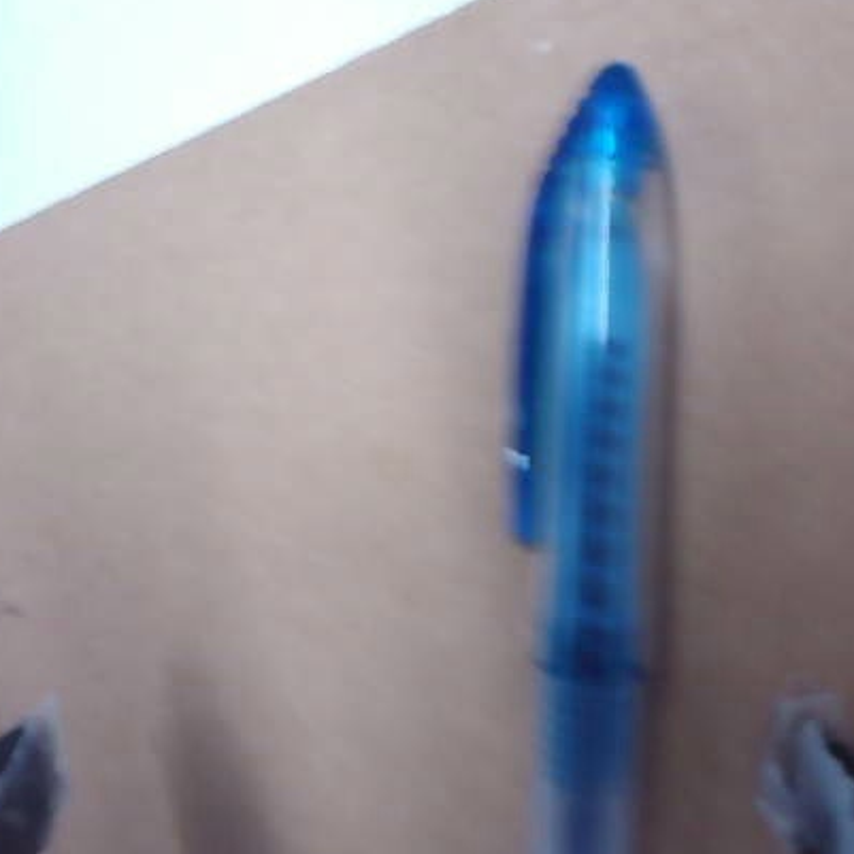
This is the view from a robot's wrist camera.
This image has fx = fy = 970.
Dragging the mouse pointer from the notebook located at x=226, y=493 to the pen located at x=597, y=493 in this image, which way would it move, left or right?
right
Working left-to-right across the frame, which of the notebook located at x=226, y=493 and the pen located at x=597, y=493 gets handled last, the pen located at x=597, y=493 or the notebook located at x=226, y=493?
the pen
